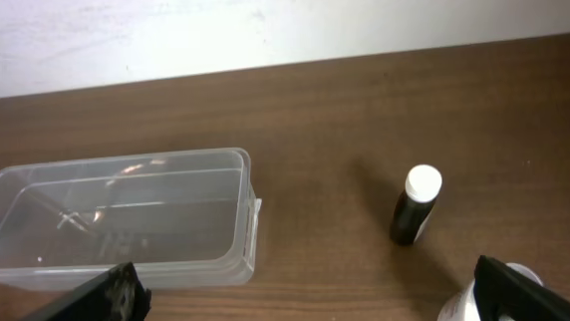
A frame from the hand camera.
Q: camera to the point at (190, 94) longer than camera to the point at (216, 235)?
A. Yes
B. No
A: A.
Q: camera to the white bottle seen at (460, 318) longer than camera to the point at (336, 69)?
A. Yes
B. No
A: B.
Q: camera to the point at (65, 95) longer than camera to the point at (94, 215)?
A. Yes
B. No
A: A.
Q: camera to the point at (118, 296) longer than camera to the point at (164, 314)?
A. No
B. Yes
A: A.
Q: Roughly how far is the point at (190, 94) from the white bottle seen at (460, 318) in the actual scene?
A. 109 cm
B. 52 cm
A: B.
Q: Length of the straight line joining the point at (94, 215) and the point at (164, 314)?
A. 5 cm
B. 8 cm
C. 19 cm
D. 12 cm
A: C.
